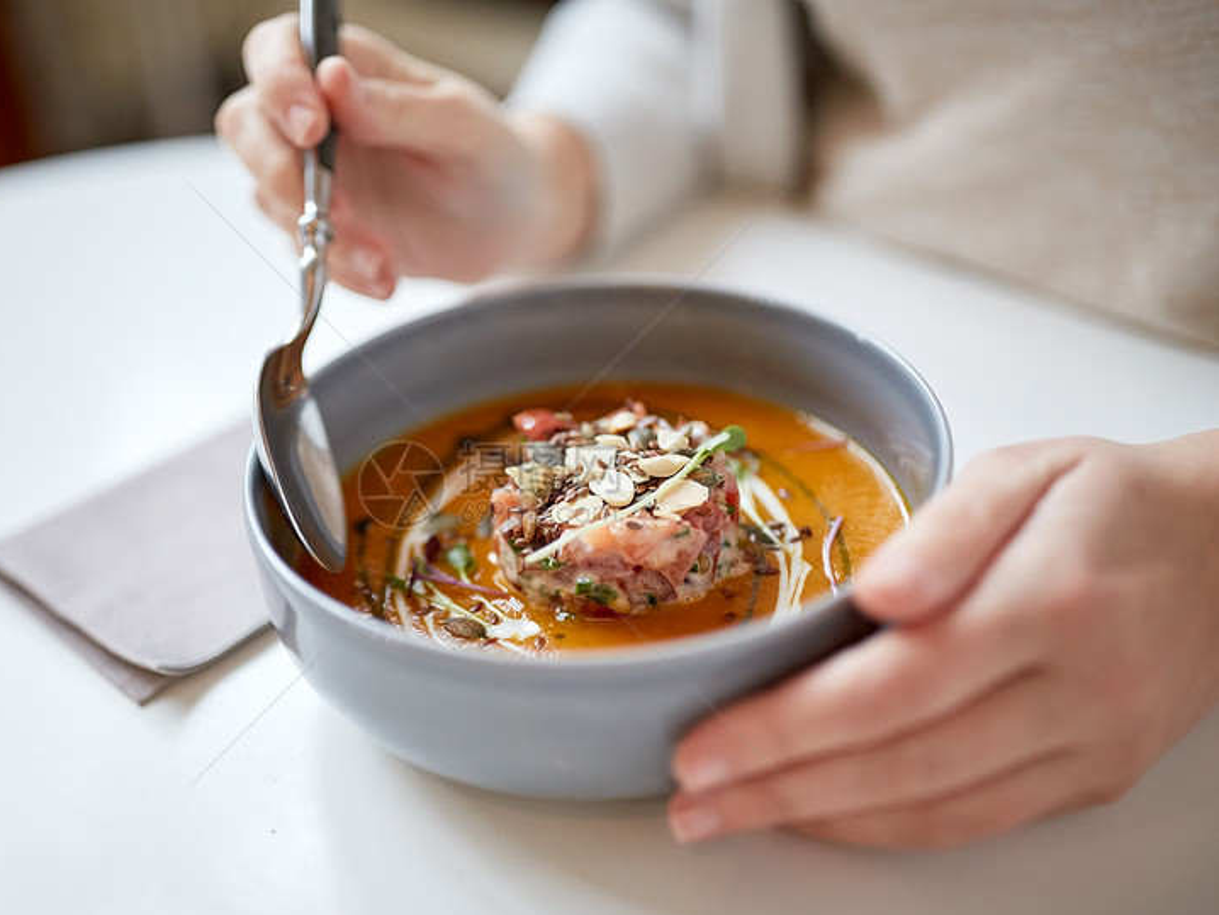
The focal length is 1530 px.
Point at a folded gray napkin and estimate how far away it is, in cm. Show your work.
Location: (146, 569)
Endpoints: (48, 620), (241, 518)
Span in the image = √((241 - 48)² + (620 - 518)²) = 218 px
True span ≈ 6.5 cm
Distance = focal length · true span / span in the image = 1530 · 6.5 / 218 = 45.6 cm
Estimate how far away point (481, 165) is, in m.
0.546
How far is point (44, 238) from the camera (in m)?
0.670
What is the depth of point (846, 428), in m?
0.437
